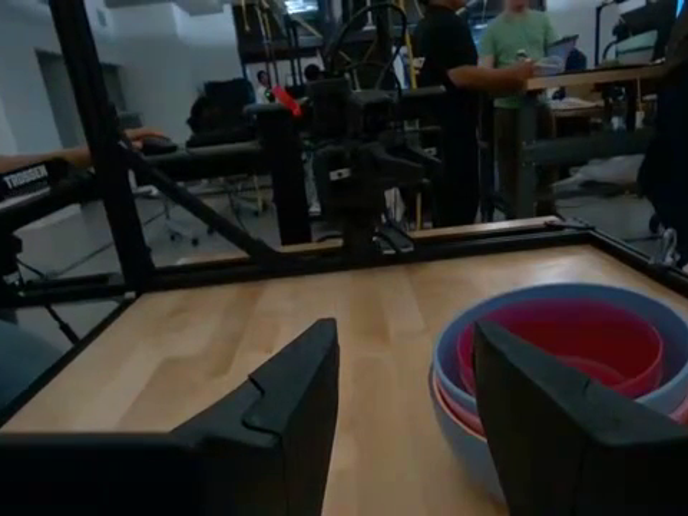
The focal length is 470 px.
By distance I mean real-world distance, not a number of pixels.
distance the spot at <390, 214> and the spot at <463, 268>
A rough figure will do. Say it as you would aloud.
Fourteen centimetres.
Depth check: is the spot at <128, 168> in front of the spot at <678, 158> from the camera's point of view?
Yes.
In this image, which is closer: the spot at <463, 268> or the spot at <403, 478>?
The spot at <403, 478>.
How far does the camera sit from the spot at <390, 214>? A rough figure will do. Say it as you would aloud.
Seventy-two centimetres.
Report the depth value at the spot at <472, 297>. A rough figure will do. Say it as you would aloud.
Fifty-seven centimetres.
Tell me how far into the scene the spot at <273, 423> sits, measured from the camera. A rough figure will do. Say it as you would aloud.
Six centimetres.
